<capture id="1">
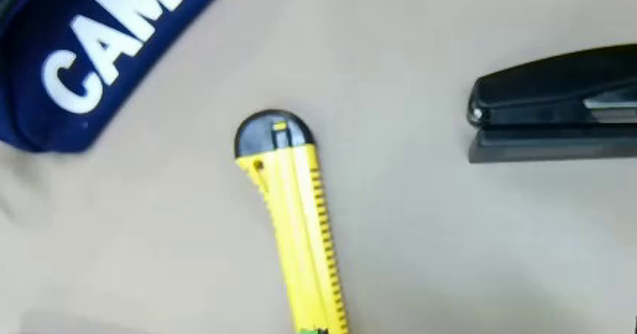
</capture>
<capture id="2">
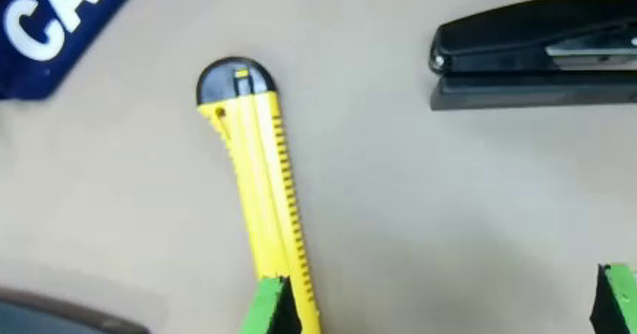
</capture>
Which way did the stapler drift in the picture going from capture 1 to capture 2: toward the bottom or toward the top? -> Toward the top.
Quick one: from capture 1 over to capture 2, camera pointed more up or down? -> Down.
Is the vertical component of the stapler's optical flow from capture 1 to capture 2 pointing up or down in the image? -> Up.
